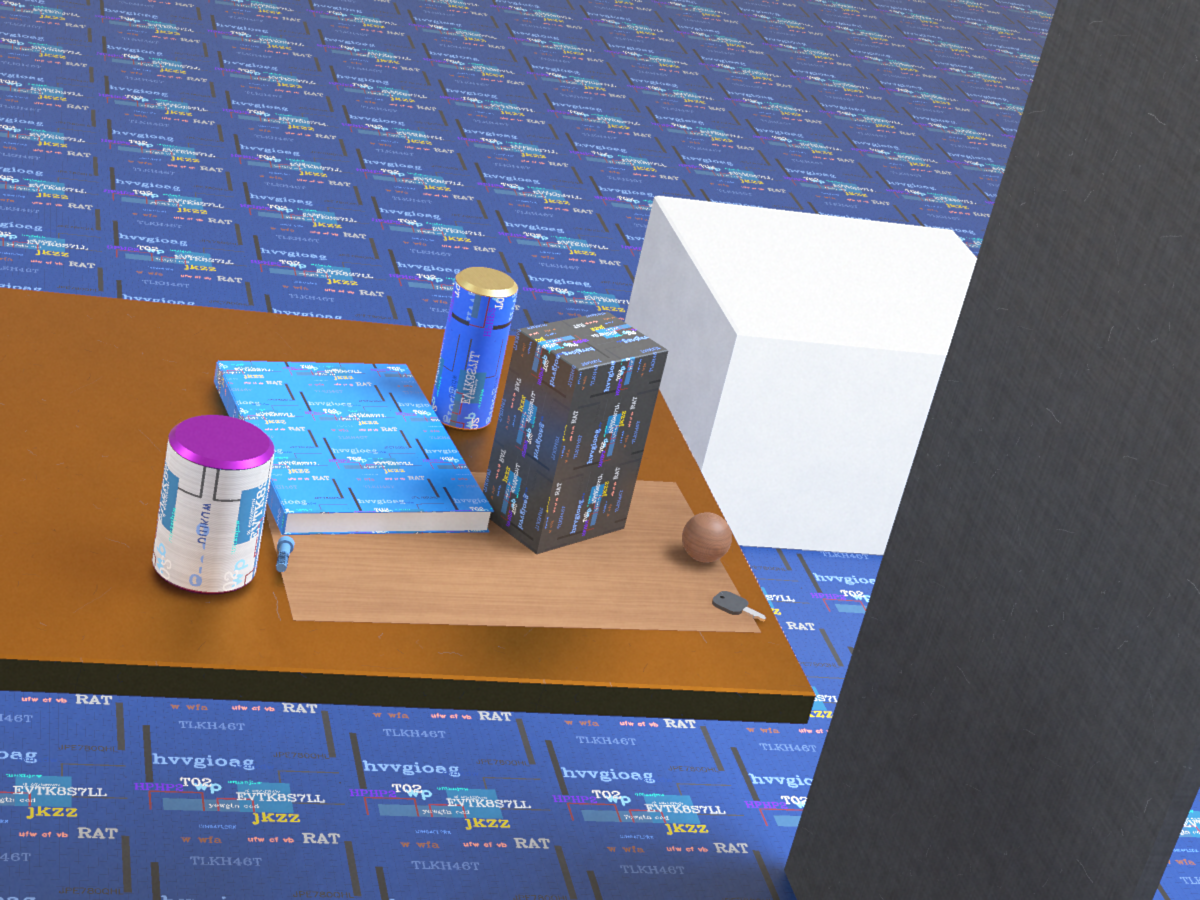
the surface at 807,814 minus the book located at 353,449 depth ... 68 cm.
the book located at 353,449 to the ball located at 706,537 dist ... 29 cm.
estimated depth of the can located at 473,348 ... 178 cm.
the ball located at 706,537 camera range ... 169 cm.
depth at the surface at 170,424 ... 173 cm.
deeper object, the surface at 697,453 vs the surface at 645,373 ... The surface at 697,453.
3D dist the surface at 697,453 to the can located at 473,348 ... 128 cm.
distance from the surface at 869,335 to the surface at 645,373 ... 140 cm.
